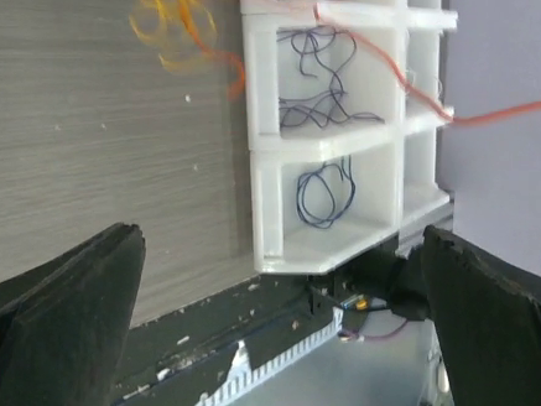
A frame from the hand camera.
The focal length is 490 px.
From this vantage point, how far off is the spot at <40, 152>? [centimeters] The camera is 34.0 centimeters from the spot at <40, 152>.
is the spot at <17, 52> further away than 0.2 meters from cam yes
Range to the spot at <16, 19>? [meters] About 0.312 meters from the camera.
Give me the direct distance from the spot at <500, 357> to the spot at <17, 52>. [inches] Estimated: 13.0 inches.
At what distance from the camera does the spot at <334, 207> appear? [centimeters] Its depth is about 58.5 centimeters.
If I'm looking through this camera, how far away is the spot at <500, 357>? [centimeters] It's about 9.5 centimeters away.
